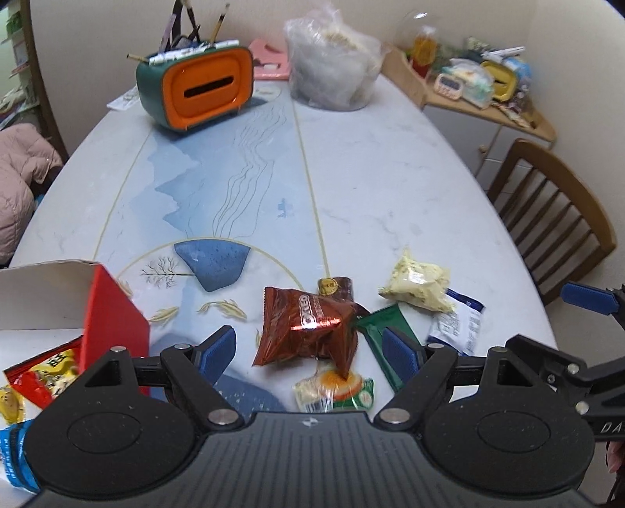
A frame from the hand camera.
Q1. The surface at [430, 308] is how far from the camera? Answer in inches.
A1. 11.1 in

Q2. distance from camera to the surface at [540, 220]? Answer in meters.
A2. 0.710 m

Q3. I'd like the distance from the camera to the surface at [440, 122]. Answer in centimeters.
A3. 65.9 cm

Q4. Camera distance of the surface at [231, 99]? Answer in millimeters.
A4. 471 mm

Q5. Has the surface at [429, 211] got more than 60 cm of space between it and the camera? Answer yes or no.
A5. No

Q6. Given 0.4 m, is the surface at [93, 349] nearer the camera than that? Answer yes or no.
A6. Yes

